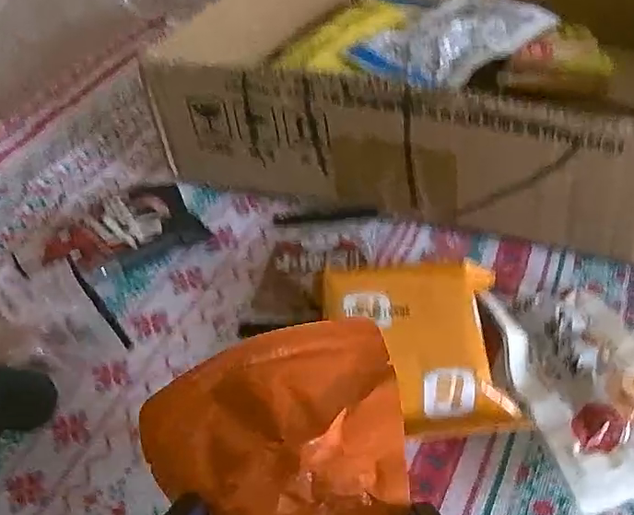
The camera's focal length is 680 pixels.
Operator: I want to know how far the point at <415, 66> is from the camera. Use centimeters. Number only.
Robot: 35.3
Operator: Which one is less deep in the scene, the point at <567, 491> or the point at <532, 274>?
Robot: point at <567, 491>
Operator: Find the distance between the point at <83, 510> and the camera. Use centimeters. Number only.
Robot: 20.7
Operator: Identify whichever of the point at <445, 420> and the point at <95, 335> lies farther from the camera.
Robot: point at <95, 335>
Operator: The point at <441, 1> is how far from the camera in centimeters? Number only.
Robot: 42.8
Operator: How far is the point at <95, 335> away from the point at <567, 491> in centimeters? Number only.
Robot: 18.9
